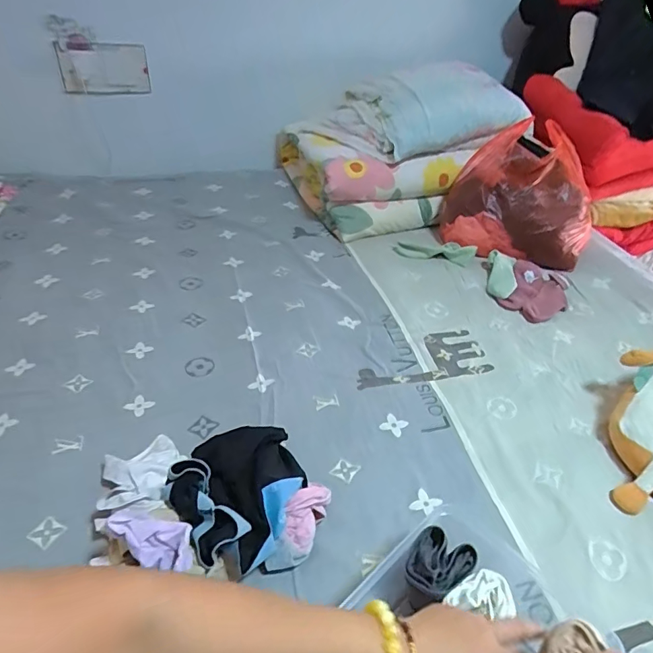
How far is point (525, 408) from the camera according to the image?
0.81 meters

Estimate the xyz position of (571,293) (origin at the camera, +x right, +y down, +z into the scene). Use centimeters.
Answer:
(57.2, -7.6, 106.5)

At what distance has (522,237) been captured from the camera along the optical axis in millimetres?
1096

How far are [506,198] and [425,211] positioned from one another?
9.23 inches

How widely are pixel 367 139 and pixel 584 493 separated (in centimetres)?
94.9

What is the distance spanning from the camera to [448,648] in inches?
15.32

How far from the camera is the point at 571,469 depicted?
0.72 metres

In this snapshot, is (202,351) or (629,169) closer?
(202,351)

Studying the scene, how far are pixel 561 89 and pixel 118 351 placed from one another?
1.41 m

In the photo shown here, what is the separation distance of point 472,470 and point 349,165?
771mm

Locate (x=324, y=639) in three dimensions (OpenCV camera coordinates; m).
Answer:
(-0.001, 0.252, 0.367)

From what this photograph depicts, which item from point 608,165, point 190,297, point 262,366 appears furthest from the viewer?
point 608,165

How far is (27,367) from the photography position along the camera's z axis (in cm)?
88.0

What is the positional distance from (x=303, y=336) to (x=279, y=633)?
62.5cm

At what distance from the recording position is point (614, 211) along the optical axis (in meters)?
1.42

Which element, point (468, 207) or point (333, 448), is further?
point (468, 207)

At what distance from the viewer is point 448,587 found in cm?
50.8

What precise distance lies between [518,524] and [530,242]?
689 mm

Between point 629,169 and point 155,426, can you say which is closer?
point 155,426

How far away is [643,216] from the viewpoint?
144.1cm

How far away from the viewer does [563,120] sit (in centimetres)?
129.8

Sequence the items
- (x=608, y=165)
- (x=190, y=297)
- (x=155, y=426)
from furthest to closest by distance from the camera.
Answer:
(x=608, y=165) → (x=190, y=297) → (x=155, y=426)

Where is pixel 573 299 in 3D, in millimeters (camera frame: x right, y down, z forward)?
(566, -61, 1047)
